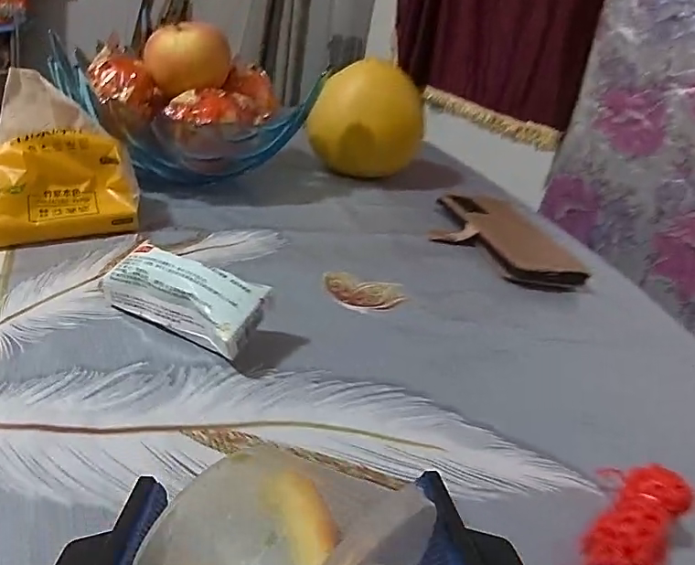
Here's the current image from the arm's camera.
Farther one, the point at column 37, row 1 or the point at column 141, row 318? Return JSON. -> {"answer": "point at column 37, row 1"}
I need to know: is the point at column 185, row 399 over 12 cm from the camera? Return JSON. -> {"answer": true}
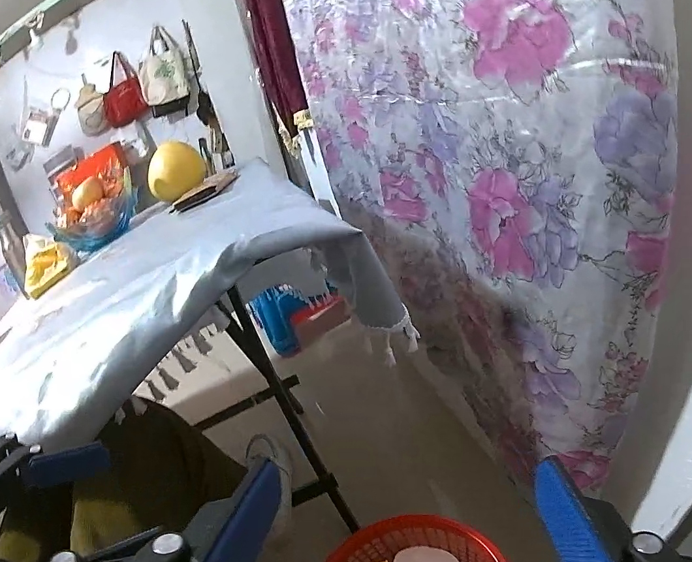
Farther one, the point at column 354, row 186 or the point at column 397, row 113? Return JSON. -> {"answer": "point at column 354, row 186"}
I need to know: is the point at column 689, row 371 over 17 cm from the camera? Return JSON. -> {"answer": true}
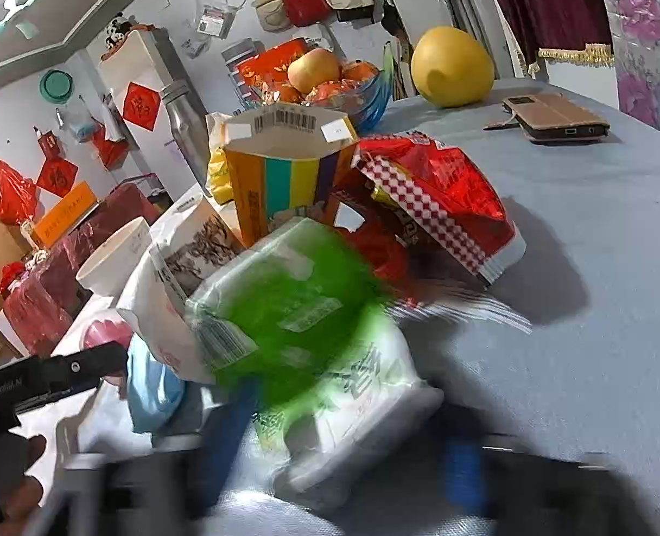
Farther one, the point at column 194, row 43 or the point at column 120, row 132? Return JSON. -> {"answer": "point at column 120, row 132"}
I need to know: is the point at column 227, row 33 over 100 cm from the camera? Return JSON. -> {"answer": true}
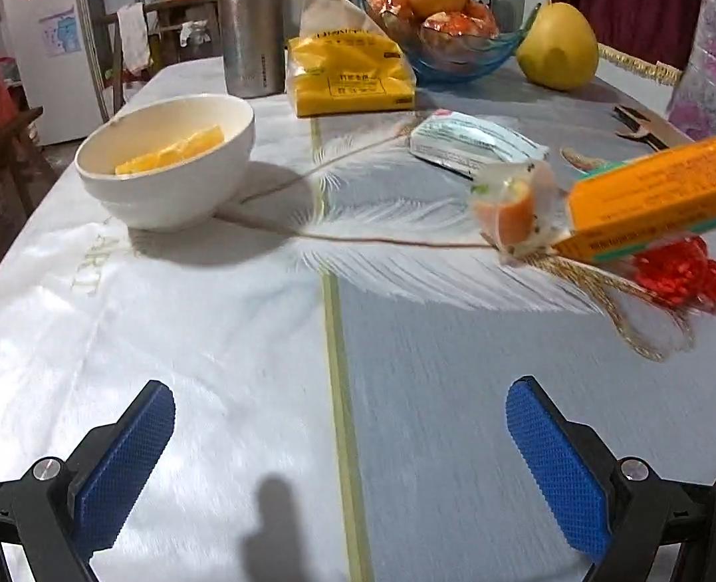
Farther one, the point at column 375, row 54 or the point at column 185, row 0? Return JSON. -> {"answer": "point at column 185, row 0"}
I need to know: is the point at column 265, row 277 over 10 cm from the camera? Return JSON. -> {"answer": true}
